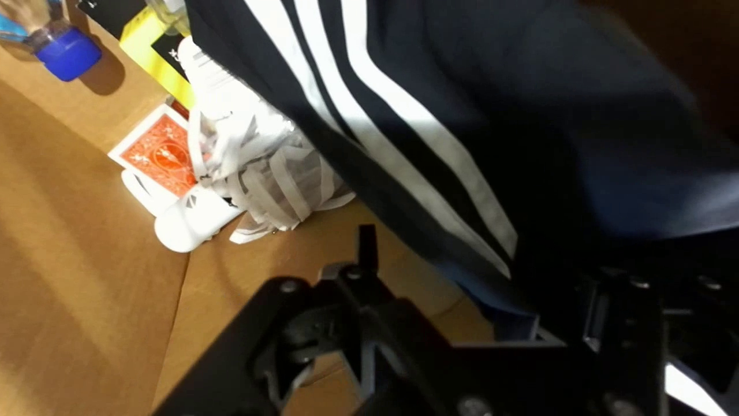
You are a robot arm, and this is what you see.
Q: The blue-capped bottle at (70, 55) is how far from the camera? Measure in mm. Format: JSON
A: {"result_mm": 264}
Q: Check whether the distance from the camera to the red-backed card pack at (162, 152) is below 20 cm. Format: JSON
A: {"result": false}
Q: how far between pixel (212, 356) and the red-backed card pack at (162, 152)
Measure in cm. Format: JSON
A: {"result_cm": 28.6}
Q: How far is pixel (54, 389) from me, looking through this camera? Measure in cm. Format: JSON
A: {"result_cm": 22.2}
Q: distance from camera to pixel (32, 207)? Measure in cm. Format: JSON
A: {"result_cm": 26.5}
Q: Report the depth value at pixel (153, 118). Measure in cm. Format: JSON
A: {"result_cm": 32.6}
